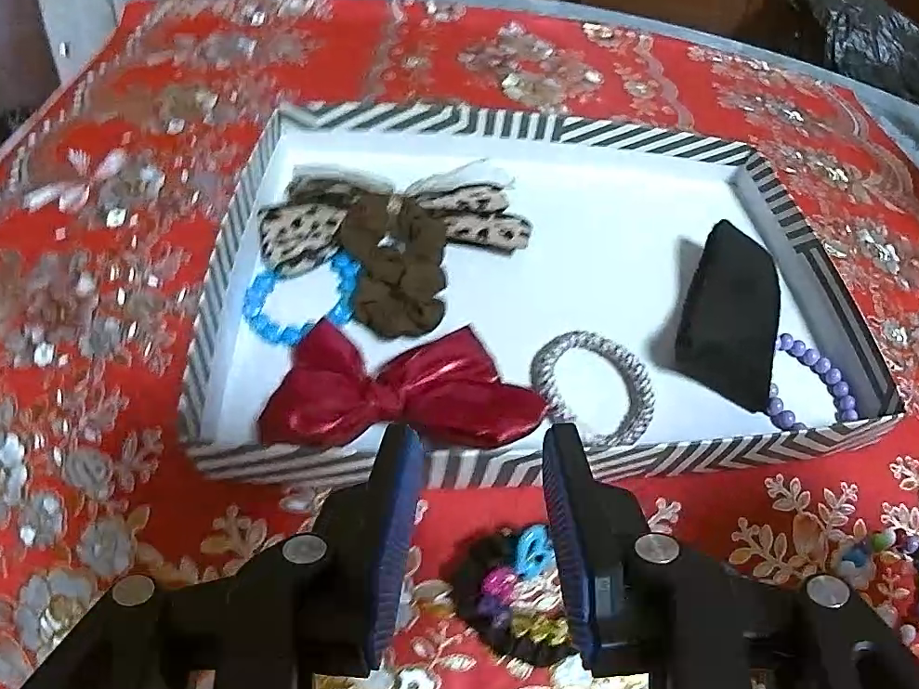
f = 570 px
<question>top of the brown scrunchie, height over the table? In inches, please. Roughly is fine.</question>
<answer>1 inch</answer>
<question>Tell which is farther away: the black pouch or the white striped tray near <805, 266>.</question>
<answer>the white striped tray</answer>
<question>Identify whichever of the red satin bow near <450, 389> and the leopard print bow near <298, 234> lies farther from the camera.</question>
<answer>the leopard print bow</answer>
